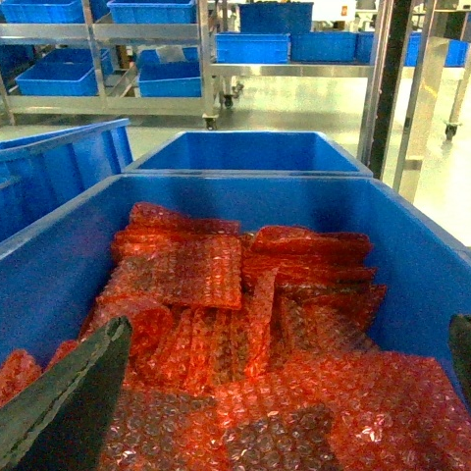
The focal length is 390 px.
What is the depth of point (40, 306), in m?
0.317
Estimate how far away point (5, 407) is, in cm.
6.8
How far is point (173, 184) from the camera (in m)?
0.523
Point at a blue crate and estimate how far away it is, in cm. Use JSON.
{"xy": [279, 152], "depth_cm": 98.8}
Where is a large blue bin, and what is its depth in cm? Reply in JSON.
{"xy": [26, 294], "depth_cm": 29.9}
